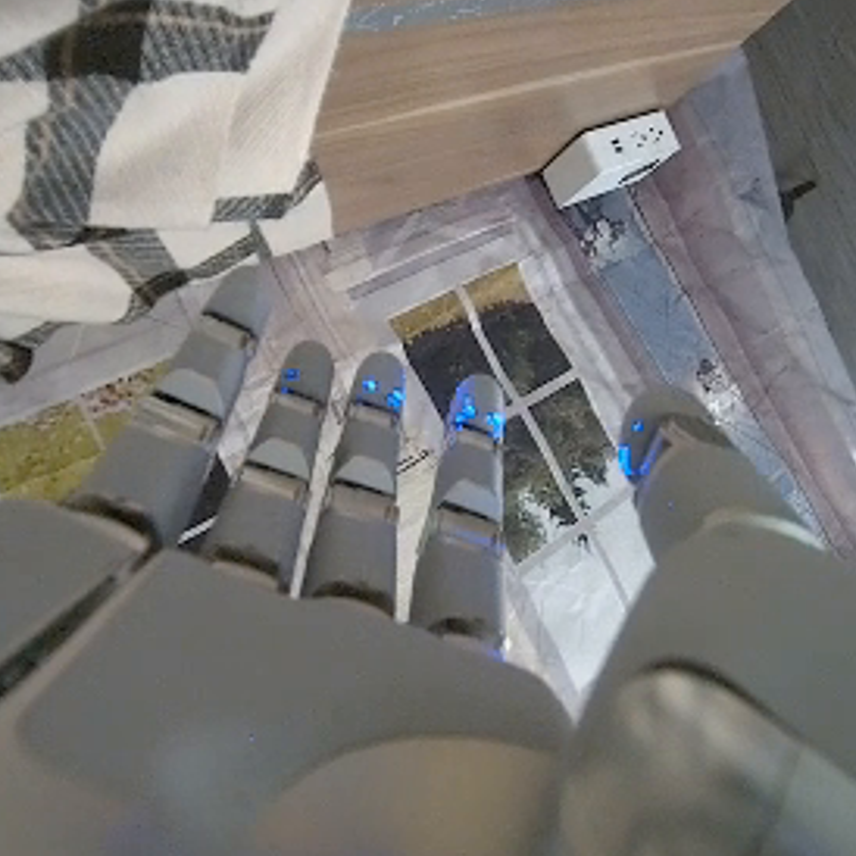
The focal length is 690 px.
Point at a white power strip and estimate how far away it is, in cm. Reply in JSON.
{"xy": [626, 148], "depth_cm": 74.0}
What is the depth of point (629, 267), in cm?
81.6
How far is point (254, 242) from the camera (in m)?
0.54
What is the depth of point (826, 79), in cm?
177.3
